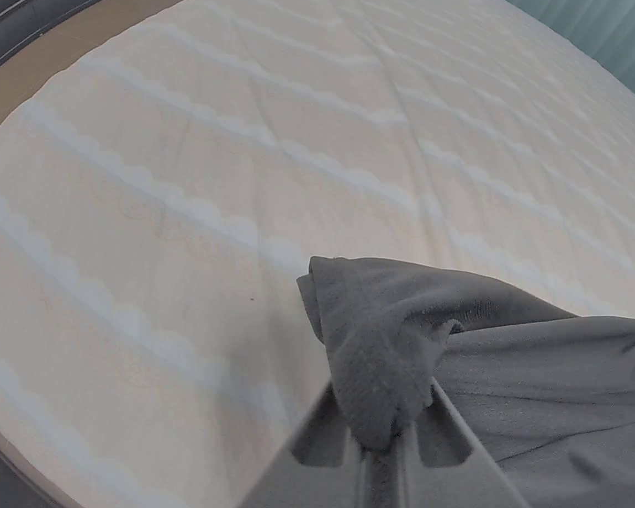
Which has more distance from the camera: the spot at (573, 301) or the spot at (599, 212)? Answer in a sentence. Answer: The spot at (599, 212) is farther.
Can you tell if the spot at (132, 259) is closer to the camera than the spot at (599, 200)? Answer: yep
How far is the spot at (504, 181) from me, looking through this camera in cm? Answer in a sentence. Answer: That's 23.1 cm.
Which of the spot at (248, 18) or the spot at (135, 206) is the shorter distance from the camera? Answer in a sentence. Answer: It looks like the spot at (135, 206) is nearer.
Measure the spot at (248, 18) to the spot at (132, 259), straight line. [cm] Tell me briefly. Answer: roughly 31.2 cm
